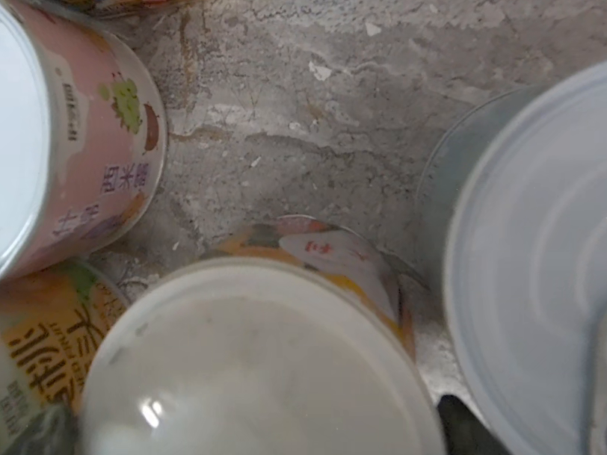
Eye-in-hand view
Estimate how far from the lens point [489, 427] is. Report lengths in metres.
0.096 metres

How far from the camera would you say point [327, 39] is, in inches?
5.9 inches

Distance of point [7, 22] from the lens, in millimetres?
101 millimetres

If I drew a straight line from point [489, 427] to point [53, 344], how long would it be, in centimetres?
10.2 centimetres

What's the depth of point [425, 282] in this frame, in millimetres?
156 millimetres

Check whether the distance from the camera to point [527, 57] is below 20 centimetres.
Yes

